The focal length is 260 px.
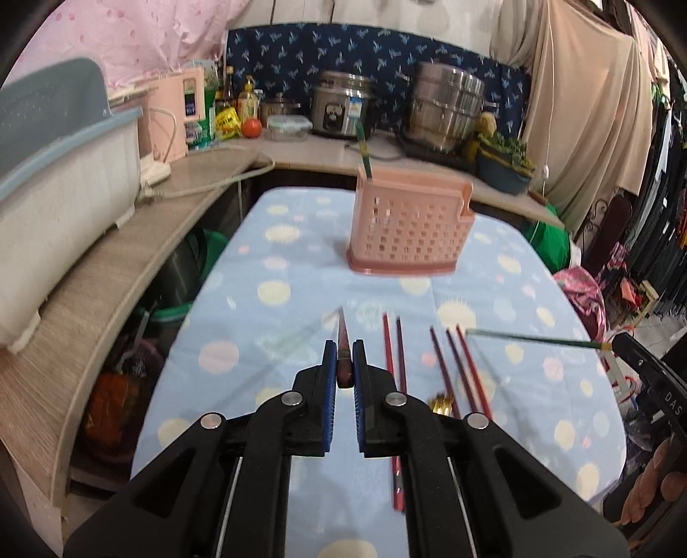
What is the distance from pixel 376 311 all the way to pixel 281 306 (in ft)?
0.408

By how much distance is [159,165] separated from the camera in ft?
1.442

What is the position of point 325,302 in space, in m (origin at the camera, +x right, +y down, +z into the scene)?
(-0.025, 0.032, 0.344)

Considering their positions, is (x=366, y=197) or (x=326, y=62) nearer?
(x=366, y=197)

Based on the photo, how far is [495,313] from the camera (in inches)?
14.08

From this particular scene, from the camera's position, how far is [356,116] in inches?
31.76

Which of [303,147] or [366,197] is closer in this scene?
[366,197]

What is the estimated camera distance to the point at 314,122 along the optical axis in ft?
2.767

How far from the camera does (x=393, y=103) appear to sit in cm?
100.7

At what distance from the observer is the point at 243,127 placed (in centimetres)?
77.1

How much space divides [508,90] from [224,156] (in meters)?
1.229

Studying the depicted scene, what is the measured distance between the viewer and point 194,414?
8.15 inches

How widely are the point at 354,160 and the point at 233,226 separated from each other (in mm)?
401

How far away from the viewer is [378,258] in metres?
0.384

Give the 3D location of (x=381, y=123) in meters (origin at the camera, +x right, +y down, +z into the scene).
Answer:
(0.177, -0.738, 1.099)

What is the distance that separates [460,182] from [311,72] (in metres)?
0.988

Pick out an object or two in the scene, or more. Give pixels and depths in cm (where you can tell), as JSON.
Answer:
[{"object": "dark red chopstick", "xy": [342, 344]}, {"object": "pink utensil basket", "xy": [408, 228], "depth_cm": 34.9}, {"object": "gold spoon", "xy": [442, 404], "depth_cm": 24.3}, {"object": "planet-print tablecloth", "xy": [266, 309], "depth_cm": 32.3}]

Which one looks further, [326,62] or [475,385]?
[326,62]
